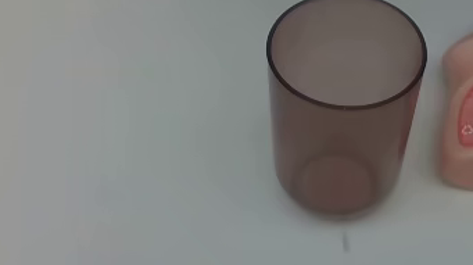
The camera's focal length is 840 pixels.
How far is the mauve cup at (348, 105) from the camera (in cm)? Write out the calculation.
Actual size: about 6.2 cm
Opposite edges: (271, 105), (415, 105)
Apparent size = 415 - 271 = 144 px
Depth = focal length * actual size / apparent size = 840 * 6.2 / 144 = 36.2 cm
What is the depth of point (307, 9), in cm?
37.2
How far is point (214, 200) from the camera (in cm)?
42.5
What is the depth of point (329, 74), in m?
0.373
